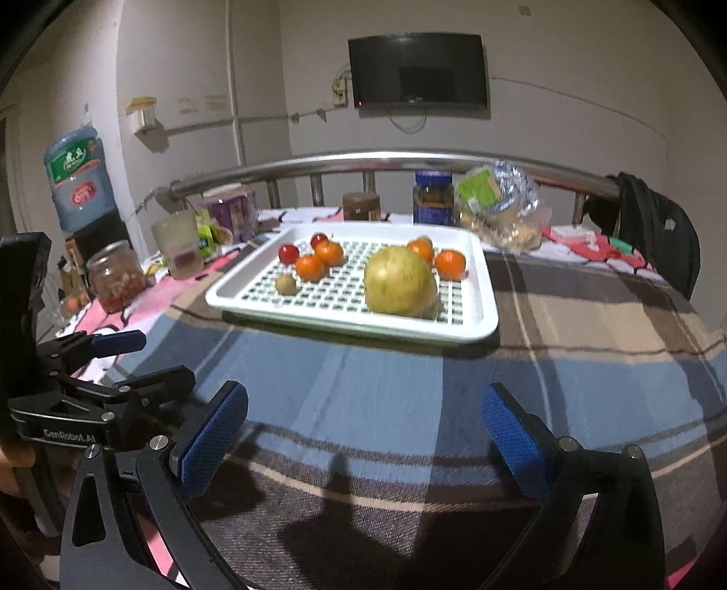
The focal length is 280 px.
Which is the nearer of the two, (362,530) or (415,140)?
(362,530)

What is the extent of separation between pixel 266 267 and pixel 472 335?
30.3cm

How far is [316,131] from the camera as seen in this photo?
1.55 meters

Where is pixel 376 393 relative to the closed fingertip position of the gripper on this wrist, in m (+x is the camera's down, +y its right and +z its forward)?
(0.036, 0.012, 0.089)

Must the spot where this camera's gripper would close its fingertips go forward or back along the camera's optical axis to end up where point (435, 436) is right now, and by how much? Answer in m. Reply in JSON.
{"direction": "forward", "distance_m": 0.051}

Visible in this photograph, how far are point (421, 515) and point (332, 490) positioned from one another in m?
0.06

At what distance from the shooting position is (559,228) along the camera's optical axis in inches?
18.72

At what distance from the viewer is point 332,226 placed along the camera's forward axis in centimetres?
46.1

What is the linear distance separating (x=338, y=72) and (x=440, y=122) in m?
0.70

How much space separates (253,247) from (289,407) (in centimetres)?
36.0

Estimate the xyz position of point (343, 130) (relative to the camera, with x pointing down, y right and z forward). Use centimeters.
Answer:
(-108.0, -10.8, 149.9)

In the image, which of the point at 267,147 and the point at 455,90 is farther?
the point at 267,147

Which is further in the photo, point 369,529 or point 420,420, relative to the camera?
point 420,420

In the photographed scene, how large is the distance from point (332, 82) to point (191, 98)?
887mm

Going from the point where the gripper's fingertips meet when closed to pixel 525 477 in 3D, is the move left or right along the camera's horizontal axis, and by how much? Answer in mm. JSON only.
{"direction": "right", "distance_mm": 50}

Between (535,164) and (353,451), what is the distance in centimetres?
67.5

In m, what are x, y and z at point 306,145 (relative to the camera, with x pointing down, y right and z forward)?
(-1.052, -0.365, 1.618)

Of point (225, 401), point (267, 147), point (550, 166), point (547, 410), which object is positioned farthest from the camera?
point (267, 147)

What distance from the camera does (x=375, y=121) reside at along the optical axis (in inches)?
55.96

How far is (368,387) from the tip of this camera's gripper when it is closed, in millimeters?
99

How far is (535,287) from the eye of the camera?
0.33m

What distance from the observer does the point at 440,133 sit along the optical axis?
135.7 centimetres

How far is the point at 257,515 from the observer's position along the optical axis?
133mm

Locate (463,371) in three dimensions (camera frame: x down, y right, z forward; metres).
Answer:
(0.059, 0.089, 0.228)

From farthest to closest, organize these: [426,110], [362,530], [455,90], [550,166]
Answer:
[426,110]
[455,90]
[550,166]
[362,530]

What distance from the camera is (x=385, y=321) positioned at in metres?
0.23

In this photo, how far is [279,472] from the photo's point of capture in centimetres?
16.2
